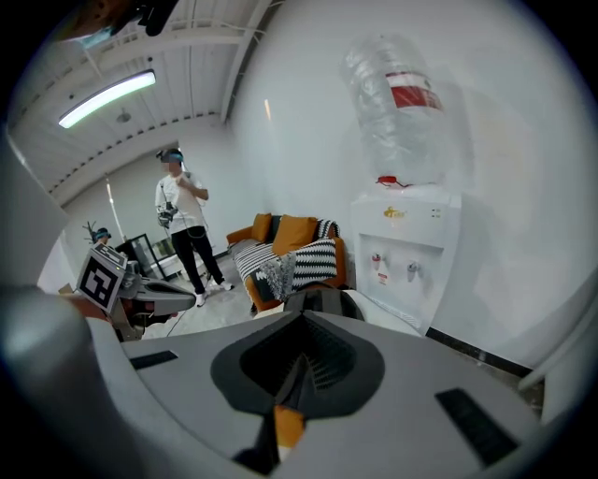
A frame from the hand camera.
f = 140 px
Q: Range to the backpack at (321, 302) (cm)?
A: 42.6 cm
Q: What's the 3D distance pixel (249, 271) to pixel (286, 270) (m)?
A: 0.516 m
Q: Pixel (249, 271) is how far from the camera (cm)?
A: 107.4 cm
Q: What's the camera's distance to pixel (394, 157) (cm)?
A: 28.9 cm
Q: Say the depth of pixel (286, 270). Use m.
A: 0.706 m
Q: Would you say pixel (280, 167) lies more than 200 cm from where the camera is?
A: no
